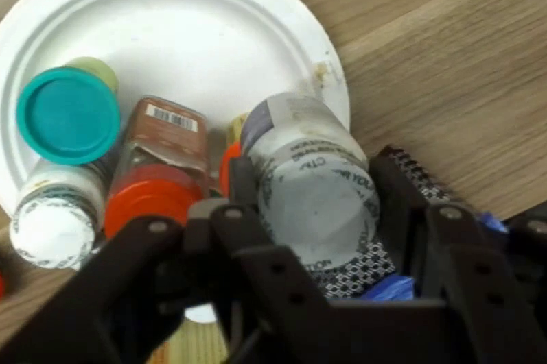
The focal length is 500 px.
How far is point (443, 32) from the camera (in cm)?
30.5
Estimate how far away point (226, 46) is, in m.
0.297
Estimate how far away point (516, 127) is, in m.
0.331
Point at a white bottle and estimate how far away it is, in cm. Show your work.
Pixel: (55, 225)
Opposite edges: (51, 267), (62, 165)
Apparent size = sqrt((62 - 51)^2 + (267 - 165)^2) = 103 px
True size: about 5.0 cm
Distance = focal length * true size / apparent size = 500 * 5.0 / 103 = 24.3 cm
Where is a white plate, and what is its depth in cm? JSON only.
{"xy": [208, 39], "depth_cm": 29.5}
